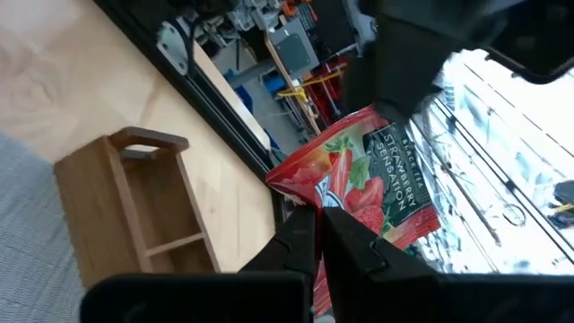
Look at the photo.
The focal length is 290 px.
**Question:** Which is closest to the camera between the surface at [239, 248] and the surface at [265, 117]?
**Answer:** surface at [239, 248]

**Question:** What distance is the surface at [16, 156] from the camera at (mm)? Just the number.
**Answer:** 181

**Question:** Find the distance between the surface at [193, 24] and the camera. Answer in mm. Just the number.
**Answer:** 386

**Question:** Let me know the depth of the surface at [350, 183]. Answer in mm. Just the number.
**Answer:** 116

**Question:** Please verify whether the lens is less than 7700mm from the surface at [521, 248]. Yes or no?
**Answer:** Yes.

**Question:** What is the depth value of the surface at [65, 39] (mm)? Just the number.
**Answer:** 254

